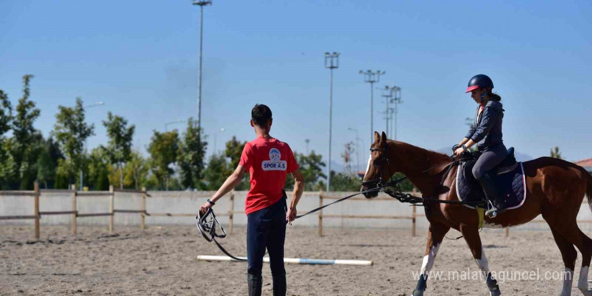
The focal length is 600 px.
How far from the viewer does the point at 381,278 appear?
9133mm

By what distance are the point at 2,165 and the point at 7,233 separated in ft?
31.3

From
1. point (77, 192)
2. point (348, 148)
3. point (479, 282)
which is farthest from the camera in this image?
point (348, 148)

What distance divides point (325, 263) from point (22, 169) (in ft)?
73.1

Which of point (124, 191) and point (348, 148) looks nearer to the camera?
point (124, 191)

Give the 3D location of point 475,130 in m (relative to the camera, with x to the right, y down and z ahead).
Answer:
(1.94, -0.19, 6.52)

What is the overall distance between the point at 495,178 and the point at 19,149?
26.4 m

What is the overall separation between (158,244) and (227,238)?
246 centimetres

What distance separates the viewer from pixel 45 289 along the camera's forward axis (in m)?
7.90

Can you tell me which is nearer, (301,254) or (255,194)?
(255,194)

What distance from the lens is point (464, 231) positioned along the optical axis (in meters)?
6.50

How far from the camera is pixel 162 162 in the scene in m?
37.4

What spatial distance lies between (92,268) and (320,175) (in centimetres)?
4031

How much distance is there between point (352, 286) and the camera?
8305mm

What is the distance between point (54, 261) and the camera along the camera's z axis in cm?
1145

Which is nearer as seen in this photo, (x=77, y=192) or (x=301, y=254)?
(x=301, y=254)

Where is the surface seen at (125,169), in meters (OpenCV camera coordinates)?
(-15.07, 1.87, 53.38)

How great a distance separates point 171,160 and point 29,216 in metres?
21.4

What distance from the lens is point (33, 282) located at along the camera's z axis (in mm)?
8547

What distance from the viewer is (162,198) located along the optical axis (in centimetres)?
2423

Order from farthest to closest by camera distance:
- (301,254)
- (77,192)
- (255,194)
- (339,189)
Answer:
(339,189)
(77,192)
(301,254)
(255,194)

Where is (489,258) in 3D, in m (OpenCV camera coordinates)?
(3.90, 2.23, 12.20)

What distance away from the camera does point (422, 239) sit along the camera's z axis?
17328 mm
